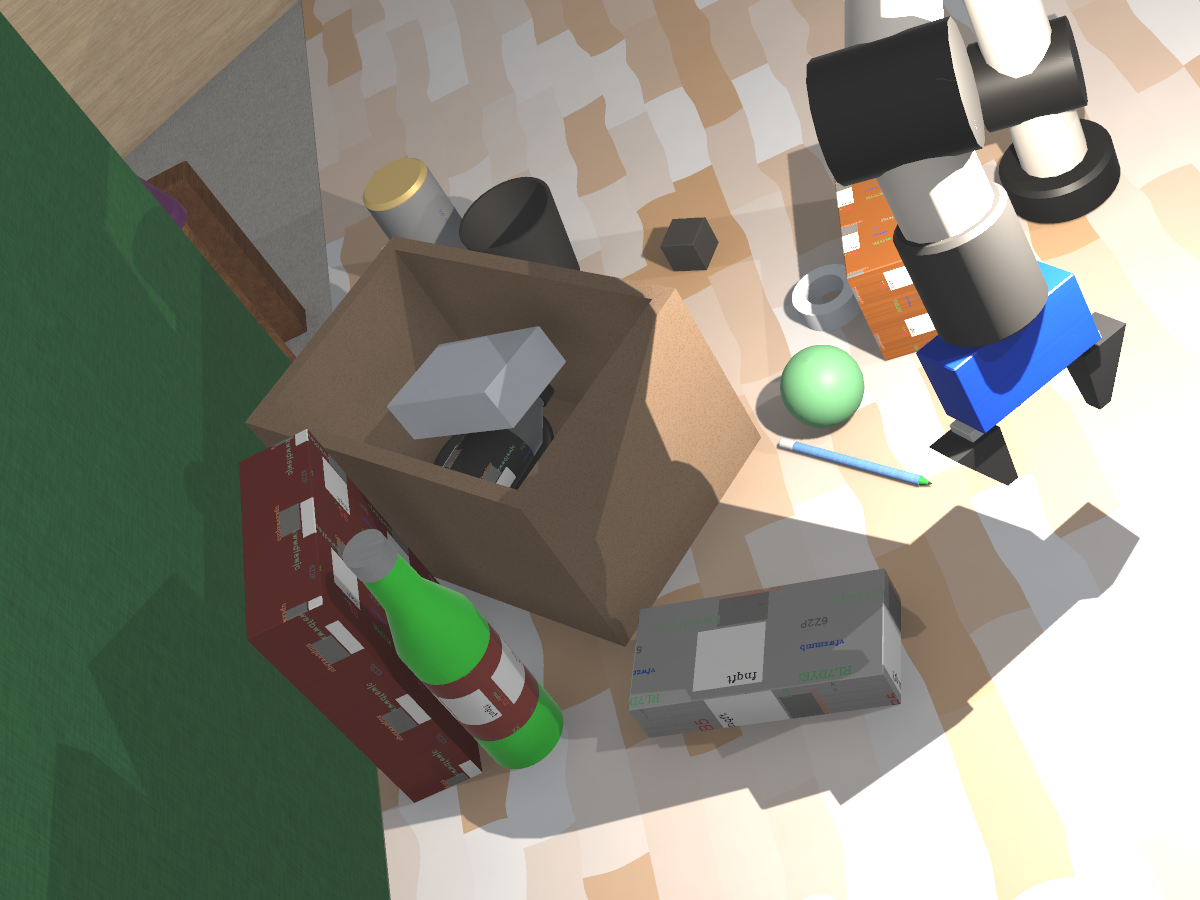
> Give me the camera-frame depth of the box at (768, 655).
115.4 cm
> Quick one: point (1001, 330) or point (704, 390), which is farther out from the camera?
Point (704, 390)
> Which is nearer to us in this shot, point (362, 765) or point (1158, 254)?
Point (1158, 254)
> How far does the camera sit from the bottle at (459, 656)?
114.3 cm
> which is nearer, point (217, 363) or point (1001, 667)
Point (1001, 667)
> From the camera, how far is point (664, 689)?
117.4 cm
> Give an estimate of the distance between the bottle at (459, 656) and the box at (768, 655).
20.5 cm
